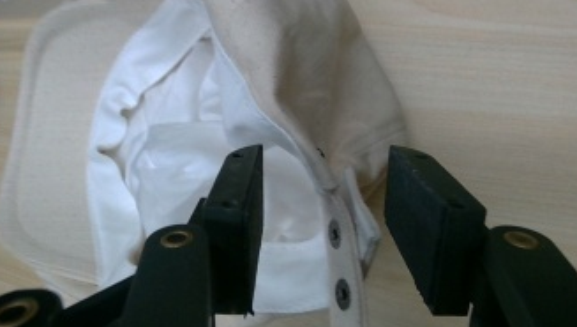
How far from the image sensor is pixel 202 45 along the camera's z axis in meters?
0.231

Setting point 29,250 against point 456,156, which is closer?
point 456,156

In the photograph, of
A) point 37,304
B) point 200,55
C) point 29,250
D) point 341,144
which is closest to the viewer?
point 37,304

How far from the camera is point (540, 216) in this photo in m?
0.166

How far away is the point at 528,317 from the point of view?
0.174 feet

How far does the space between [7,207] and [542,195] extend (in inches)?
13.37

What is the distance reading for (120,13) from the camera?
238 mm

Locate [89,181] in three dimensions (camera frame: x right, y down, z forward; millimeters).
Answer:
(-128, 11, 248)

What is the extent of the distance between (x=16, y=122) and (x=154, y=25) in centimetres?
14.6

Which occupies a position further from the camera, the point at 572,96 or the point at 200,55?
the point at 200,55

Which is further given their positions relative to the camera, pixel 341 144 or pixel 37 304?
pixel 341 144

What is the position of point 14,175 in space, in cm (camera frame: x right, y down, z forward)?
(-20.5, 0.9, 28.7)

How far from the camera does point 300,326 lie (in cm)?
19.3

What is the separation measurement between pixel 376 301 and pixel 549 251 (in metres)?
0.128

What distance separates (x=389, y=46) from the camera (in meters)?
0.203

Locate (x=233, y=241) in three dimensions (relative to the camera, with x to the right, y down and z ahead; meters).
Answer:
(-0.010, 0.015, 0.074)

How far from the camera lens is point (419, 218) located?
0.269 ft

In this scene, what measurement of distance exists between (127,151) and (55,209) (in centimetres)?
7.9

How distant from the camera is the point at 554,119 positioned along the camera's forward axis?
17.0cm

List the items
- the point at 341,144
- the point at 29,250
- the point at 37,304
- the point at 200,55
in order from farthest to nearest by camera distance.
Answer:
1. the point at 29,250
2. the point at 200,55
3. the point at 341,144
4. the point at 37,304

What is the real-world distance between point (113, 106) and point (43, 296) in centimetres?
20.8

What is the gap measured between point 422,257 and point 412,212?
0.010 metres

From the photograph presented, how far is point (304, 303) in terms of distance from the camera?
163 millimetres
